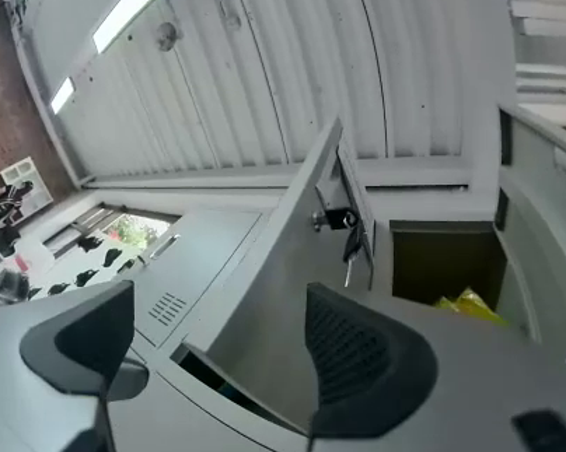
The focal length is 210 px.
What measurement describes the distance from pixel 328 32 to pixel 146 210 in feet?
8.998

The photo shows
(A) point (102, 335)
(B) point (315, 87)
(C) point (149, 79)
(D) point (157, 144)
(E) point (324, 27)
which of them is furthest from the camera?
(D) point (157, 144)

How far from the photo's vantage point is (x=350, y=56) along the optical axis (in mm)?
1065

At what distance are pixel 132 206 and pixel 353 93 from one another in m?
2.977

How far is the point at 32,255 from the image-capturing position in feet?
2.934

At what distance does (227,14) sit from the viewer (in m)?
0.991

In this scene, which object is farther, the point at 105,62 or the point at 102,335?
the point at 105,62

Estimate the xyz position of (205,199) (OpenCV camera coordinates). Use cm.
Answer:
(-69.8, -23.0, 182.6)

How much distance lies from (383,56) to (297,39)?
0.533 meters

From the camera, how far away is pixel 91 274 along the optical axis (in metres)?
1.484

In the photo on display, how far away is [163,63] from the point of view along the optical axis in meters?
1.321

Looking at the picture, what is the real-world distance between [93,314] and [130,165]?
3.265 meters

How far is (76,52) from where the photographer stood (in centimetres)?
126.7

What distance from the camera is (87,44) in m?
1.185

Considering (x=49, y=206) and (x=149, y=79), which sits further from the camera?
(x=49, y=206)

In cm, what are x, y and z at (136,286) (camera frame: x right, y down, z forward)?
(-34.0, 16.3, 43.5)

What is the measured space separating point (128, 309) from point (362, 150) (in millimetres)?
1599

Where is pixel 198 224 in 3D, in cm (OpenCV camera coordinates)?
(-25.7, 0.2, 61.9)

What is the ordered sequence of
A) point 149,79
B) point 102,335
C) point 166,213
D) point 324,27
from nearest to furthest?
point 102,335, point 324,27, point 149,79, point 166,213

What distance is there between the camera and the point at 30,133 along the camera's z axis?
70.92 inches

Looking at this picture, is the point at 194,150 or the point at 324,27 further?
the point at 194,150

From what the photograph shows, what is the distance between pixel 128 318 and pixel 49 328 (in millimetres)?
41

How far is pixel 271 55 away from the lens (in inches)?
45.53
